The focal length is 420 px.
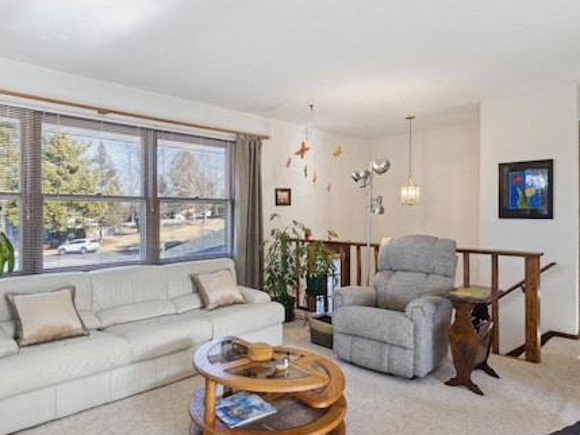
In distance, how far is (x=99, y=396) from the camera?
8.82 feet

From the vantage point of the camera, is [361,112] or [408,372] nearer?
[408,372]

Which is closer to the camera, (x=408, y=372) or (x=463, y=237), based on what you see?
(x=408, y=372)

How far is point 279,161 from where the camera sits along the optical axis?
5.41 meters

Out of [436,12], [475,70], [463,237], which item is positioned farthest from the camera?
[463,237]

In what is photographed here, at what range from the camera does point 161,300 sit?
366cm

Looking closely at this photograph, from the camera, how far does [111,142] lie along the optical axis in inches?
156

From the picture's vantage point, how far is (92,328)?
3.08 m

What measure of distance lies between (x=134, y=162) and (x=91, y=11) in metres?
1.82

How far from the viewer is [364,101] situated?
14.9 ft

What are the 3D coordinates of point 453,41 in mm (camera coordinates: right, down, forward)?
(1152, -1249, 2970)

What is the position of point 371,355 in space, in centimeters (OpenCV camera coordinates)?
(62, 107, 326)

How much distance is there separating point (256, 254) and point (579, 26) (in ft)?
11.6

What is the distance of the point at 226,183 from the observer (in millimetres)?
4932

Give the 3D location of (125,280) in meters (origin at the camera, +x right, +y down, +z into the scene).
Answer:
(-1.43, 0.54, 3.55)

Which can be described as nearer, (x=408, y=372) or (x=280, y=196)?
(x=408, y=372)

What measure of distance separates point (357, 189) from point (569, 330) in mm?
3356

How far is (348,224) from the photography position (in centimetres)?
651

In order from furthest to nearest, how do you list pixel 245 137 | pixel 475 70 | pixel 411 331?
pixel 245 137 > pixel 475 70 > pixel 411 331

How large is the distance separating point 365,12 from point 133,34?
1562mm

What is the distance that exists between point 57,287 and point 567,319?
4.74 metres

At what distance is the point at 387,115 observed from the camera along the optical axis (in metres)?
5.23

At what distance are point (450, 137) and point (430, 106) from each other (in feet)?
4.58
